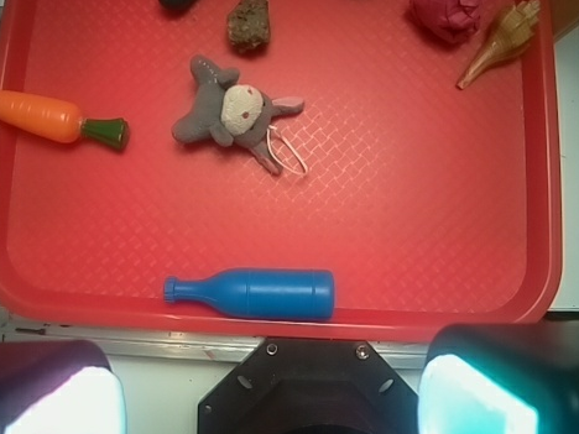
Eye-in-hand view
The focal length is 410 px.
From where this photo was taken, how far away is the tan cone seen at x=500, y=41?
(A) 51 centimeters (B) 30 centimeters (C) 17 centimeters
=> (B) 30 centimeters
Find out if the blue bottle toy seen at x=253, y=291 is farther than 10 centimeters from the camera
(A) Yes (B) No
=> (A) Yes
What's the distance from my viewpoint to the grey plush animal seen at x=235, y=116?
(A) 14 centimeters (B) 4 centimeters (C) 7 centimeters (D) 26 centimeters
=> (D) 26 centimeters
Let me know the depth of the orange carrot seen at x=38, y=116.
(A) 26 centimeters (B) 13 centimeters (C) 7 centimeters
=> (A) 26 centimeters
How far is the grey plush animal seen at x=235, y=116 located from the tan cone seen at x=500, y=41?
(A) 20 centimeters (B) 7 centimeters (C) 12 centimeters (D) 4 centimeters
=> (A) 20 centimeters
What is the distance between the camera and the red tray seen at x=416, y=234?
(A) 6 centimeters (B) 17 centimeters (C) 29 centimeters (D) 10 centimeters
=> (C) 29 centimeters
